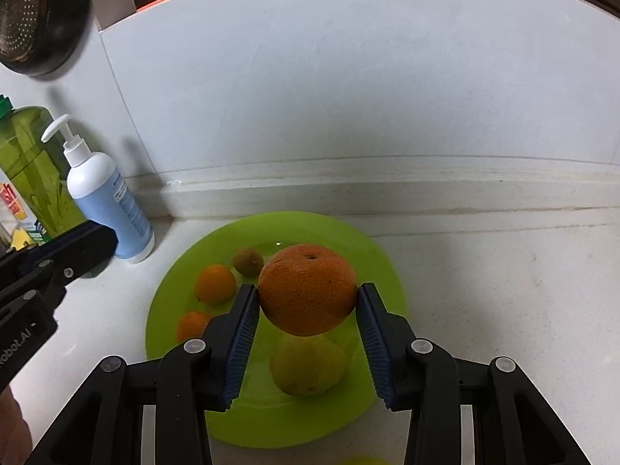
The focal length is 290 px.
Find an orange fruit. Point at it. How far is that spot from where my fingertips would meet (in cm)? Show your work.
Where the fingertips would meet: pixel (309, 292), depth: about 12.9 cm
Orange fruit: pixel (307, 287), depth: about 10.8 cm
Ahead = object depth - fingertip depth = 10.8 - 12.9 = -2.1 cm
Right of the fingertips: about -0.1 cm
Down from the fingertips: about -0.8 cm
Distance = sqrt(ahead^2 + right^2 + down^2) = sqrt((-2.1)^2 + (-0.1)^2 + (-0.8)^2) = 2.2 cm
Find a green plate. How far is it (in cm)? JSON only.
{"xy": [264, 417], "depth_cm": 16.5}
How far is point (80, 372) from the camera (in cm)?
20.1
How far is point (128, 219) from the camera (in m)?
0.273
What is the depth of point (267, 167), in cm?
30.3
